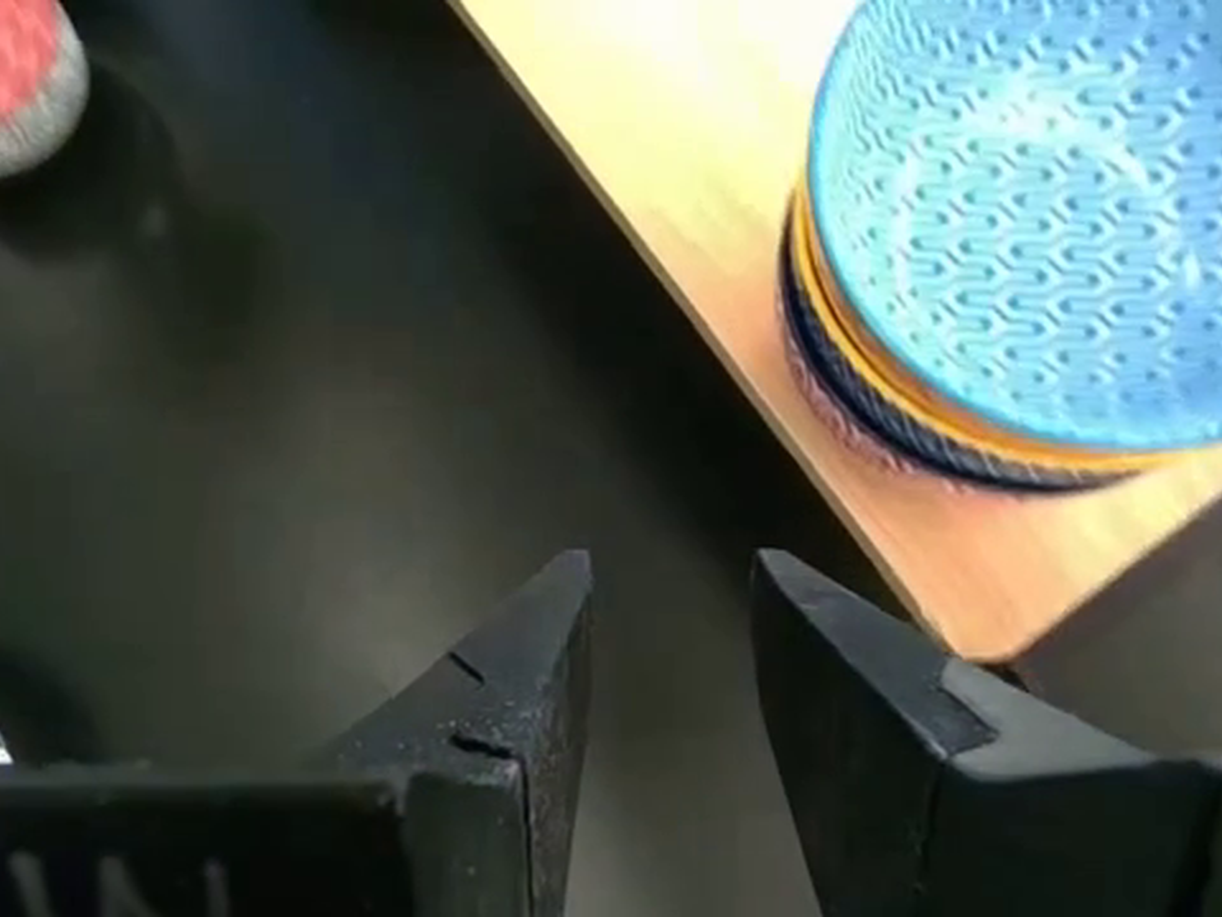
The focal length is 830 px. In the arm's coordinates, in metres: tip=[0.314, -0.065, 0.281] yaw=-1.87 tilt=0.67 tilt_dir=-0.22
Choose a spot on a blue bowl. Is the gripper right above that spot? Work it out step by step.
Blue bowl: pixel (1101, 217)
Where the gripper would land: (668, 686)
Offset right in the image ≈ 0.091 m
Offset up in the image ≈ 0.087 m
Image right, in the arm's axes = (cos(yaw), sin(yaw)) = (cos(-1.87), sin(-1.87)) = (-0.295, -0.956)
Image up, in the arm's axes = (-sin(yaw), cos(yaw)) = (0.956, -0.295)
Move = offset right × image right + offset up × image up = 0.091 × (-0.295, -0.956) + 0.087 × (0.956, -0.295) = (0.056, -0.113) m
Target = tip + move = (0.314, -0.065) + (0.056, -0.113) = (0.370, -0.178) m
Distance to move = √(0.056² + (-0.113)²) = 0.126 m
Lined up (within 0.02 m)? 0.126 ≥ 0.02, so no
